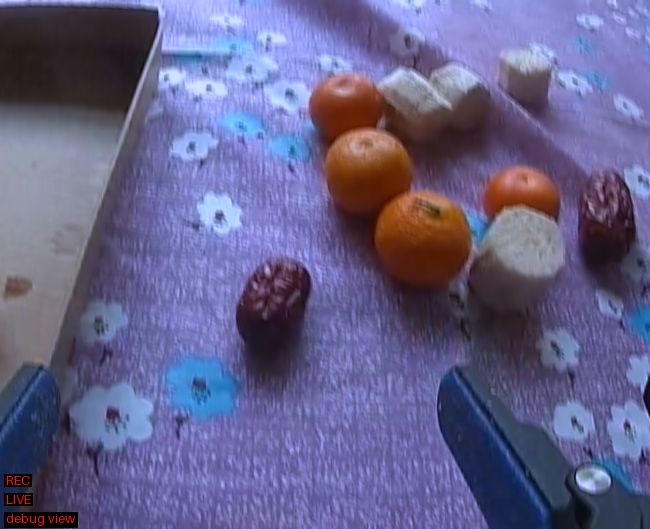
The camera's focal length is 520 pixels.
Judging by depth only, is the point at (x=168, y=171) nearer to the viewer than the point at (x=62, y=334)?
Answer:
Nope
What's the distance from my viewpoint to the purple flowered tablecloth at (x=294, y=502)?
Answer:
Approx. 0.146 m
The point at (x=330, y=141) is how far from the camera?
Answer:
Approx. 0.239 m
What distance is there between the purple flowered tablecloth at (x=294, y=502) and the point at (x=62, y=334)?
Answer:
Approx. 0.088 m
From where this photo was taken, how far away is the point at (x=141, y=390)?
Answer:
Approx. 0.159 m
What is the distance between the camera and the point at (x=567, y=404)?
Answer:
Approx. 0.177 m
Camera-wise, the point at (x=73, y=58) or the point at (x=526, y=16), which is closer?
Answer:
The point at (x=73, y=58)
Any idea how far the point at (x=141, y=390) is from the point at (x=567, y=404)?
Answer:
Approx. 0.152 m
